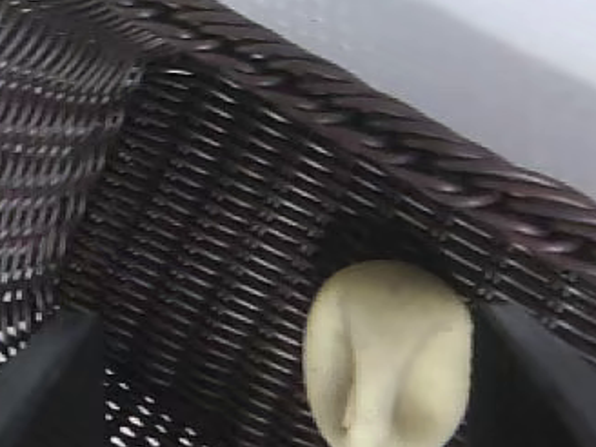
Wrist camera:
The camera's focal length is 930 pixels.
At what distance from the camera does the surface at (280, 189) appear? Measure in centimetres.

32.6 cm

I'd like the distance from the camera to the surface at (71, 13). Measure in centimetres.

27.6 cm

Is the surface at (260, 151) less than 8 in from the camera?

no

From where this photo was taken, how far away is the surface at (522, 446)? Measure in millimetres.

104 mm

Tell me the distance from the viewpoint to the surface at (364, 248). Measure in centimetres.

31.9 cm

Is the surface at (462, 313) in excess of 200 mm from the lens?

yes

